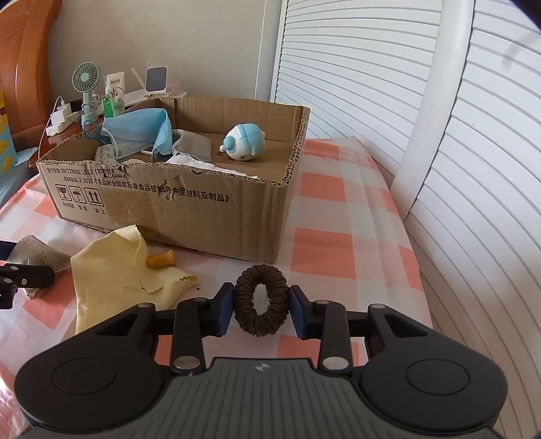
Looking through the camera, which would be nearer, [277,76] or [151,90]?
[151,90]

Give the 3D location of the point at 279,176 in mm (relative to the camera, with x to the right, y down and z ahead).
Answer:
(20, -63, 278)

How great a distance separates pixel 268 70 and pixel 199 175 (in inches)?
36.17

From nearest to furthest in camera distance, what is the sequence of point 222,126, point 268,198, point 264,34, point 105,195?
point 268,198, point 105,195, point 222,126, point 264,34

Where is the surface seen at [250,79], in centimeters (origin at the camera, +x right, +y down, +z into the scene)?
(-4.7, -61.0, 87.8)

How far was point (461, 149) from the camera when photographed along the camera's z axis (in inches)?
8.34

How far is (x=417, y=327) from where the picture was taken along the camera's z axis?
68 millimetres

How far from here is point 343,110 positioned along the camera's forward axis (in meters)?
0.494

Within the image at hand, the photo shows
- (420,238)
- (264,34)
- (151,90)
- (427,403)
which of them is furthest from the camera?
(264,34)

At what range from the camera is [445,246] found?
0.257m

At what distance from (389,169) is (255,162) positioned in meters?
0.244

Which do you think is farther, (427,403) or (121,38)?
(121,38)

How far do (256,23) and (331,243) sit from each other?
94.1 centimetres

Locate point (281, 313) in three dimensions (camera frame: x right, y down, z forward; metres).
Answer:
(0.010, 0.043, 0.128)

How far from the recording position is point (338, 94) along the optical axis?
0.497 metres

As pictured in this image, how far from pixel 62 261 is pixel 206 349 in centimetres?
15.3

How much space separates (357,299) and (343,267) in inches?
1.32

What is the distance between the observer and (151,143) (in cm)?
31.9

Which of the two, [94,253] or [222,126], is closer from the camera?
[94,253]

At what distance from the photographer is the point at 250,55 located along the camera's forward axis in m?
0.808

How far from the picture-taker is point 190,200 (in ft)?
0.557

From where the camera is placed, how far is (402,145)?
34.7cm

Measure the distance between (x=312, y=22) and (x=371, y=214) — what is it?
617 millimetres
